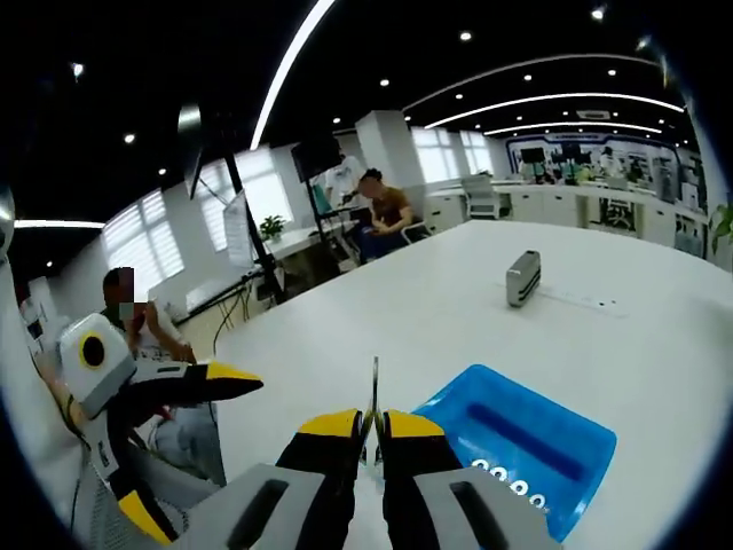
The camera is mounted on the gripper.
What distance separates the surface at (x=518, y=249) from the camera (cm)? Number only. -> 60.2
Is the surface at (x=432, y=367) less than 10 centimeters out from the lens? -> no
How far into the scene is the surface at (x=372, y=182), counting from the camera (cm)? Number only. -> 183.8
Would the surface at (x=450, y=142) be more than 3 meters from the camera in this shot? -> yes
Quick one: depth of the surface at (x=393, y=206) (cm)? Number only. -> 191.5
